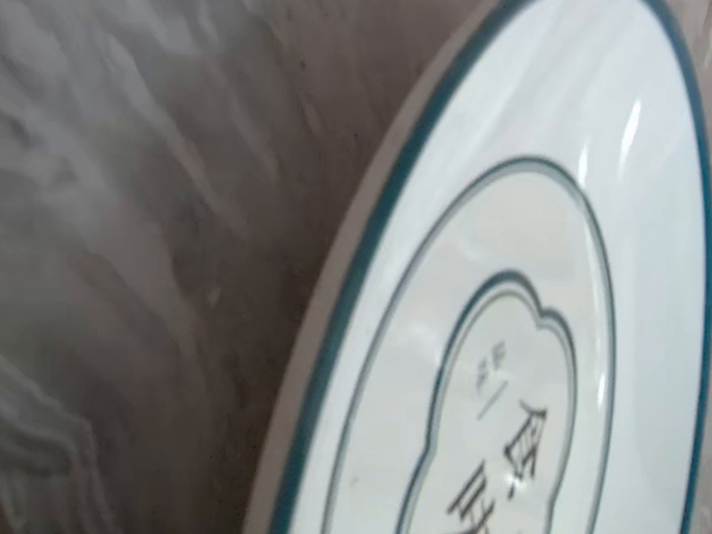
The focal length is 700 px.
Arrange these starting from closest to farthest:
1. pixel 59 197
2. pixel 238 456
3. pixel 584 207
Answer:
pixel 59 197 → pixel 238 456 → pixel 584 207

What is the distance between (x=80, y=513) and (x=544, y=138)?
0.113m

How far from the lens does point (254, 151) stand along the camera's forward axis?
9.5 cm

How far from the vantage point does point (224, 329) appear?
94mm

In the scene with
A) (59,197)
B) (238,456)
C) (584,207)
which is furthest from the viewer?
(584,207)

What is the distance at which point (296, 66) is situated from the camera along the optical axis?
3.92 inches

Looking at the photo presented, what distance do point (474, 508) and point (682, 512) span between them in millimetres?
125

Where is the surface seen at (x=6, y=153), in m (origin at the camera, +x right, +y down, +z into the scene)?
(-0.036, -0.011, 0.066)

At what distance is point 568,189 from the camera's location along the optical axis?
0.542ft

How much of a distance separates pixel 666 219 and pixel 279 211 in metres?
0.138

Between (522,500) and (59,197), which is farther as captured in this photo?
(522,500)

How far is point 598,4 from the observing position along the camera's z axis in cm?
14.6

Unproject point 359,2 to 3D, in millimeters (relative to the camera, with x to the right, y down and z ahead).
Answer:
(0, -39, 110)

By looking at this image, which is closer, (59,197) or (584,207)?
(59,197)

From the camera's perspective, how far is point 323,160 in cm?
10.7

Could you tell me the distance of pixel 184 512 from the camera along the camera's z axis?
93mm

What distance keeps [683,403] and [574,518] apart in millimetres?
60

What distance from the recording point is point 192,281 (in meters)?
0.088

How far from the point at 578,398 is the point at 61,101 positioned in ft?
0.513

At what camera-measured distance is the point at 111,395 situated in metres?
0.081

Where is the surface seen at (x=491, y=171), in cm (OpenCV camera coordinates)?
(2.5, -1.7, 13.8)

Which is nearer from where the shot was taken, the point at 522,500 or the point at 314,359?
the point at 314,359

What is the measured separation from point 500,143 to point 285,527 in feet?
0.269
